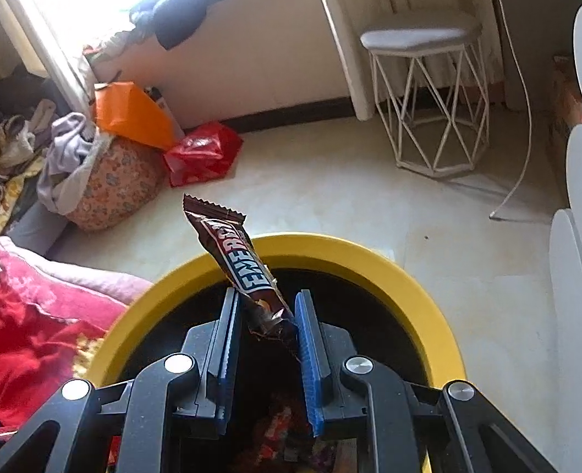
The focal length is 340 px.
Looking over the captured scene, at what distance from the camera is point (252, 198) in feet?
4.083

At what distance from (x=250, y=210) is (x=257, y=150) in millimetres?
393

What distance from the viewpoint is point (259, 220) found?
1.147 m

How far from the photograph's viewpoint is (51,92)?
1435 millimetres

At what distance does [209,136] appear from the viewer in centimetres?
148.1

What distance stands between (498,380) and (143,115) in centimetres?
160.9

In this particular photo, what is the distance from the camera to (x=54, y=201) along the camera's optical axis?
1.308 m

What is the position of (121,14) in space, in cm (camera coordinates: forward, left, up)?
(148.1, 98.5, 130.4)

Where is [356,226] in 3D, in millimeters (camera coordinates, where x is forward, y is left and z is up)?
(968, -191, 28)

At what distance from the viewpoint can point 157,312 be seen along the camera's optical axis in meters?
0.268

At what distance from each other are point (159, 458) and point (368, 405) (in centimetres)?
4.6

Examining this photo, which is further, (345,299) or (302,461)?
(302,461)

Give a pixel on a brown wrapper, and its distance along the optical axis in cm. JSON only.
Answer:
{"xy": [248, 279], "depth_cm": 12.0}

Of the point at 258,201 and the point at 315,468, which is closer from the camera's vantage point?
the point at 315,468

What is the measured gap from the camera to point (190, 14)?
1.103 metres

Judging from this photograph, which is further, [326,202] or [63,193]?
[63,193]

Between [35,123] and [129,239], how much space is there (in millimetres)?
938

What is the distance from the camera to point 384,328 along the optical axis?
0.731 ft
